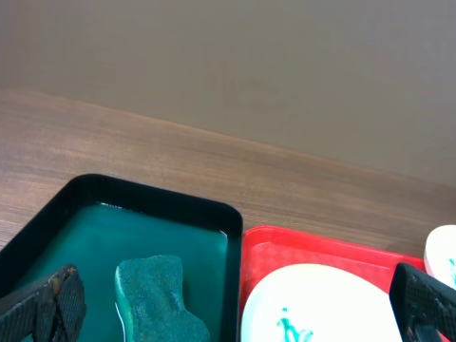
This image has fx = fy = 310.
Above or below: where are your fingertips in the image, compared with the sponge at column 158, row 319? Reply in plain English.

In the image, the fingertips are above the sponge at column 158, row 319.

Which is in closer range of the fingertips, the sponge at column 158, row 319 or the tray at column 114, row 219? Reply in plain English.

It would be the sponge.

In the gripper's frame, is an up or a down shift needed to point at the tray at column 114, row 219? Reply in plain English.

It's down in the gripper's frame.

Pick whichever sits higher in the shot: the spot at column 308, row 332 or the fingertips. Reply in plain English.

In the shot, the fingertips appear higher than the spot at column 308, row 332.

